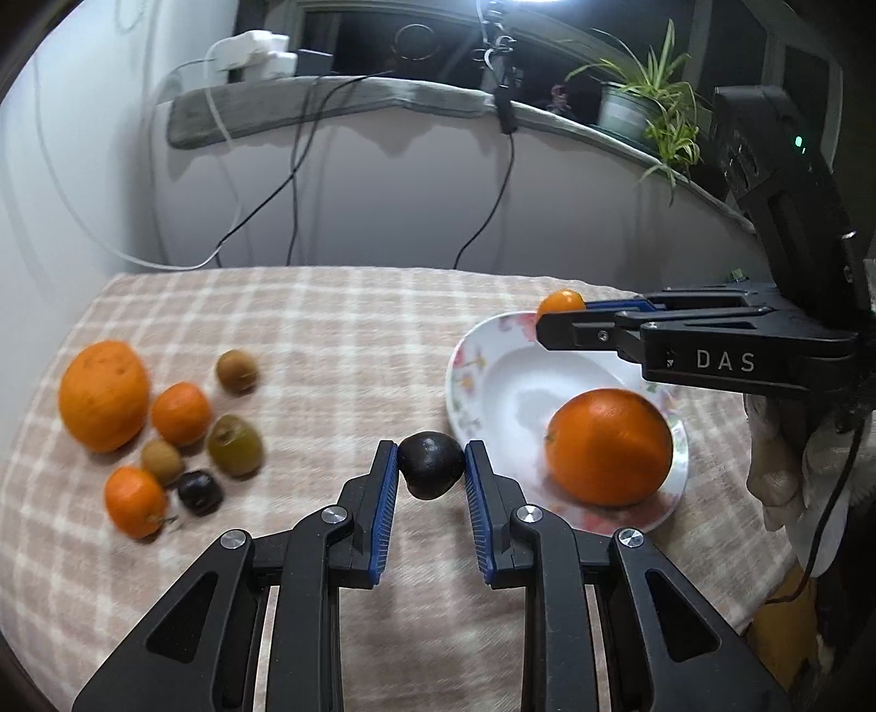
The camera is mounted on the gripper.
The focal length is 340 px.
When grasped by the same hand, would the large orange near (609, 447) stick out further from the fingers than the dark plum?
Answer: Yes
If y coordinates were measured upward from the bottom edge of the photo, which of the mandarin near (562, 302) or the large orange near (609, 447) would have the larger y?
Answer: The mandarin
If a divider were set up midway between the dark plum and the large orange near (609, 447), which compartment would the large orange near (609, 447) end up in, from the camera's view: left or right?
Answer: Right
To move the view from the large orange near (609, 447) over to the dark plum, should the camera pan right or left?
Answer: Left
